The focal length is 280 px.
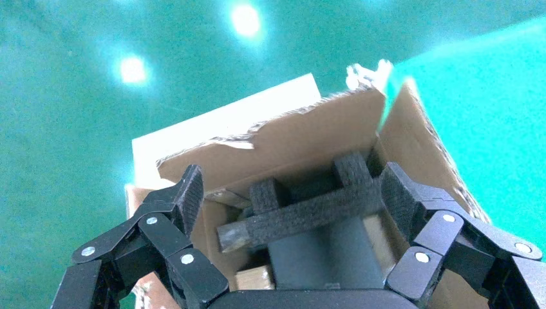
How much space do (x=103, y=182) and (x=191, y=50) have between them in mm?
284

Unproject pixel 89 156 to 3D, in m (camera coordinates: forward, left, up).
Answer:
(0.511, 0.338, 0.002)

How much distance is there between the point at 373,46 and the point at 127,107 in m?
0.44

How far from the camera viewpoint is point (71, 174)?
1.681ft

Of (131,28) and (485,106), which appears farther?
(131,28)

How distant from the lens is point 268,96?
45.9 centimetres

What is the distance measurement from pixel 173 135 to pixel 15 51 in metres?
0.43

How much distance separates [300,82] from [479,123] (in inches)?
10.32

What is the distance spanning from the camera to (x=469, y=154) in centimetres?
38.1

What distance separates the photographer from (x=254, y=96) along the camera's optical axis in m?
0.46

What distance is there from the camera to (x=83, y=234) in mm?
488

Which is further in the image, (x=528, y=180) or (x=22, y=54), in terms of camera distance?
(x=22, y=54)

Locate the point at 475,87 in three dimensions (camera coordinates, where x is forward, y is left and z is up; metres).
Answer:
(0.396, -0.288, 0.100)

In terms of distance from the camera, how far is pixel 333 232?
0.32m

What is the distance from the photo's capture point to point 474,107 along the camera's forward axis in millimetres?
391

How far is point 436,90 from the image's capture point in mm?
406

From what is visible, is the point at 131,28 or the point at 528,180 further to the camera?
the point at 131,28

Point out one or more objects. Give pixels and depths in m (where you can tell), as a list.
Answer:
- carton (302,138)
- foam bar (310,214): 0.328 m
